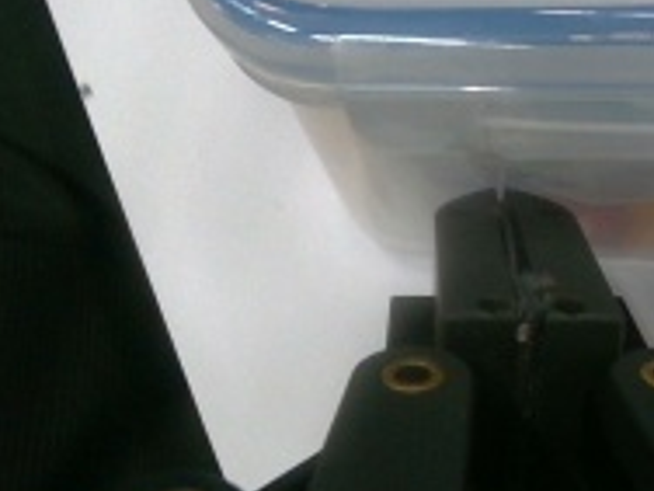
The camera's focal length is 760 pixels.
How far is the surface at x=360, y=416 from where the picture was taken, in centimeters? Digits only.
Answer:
6.6
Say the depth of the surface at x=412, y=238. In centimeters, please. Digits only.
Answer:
12.9
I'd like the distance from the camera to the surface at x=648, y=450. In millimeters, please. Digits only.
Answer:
60
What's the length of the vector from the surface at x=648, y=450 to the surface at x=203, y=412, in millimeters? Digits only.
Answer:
89
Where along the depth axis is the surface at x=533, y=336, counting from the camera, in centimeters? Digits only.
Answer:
7.5
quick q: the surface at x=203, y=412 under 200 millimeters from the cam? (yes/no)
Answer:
Yes
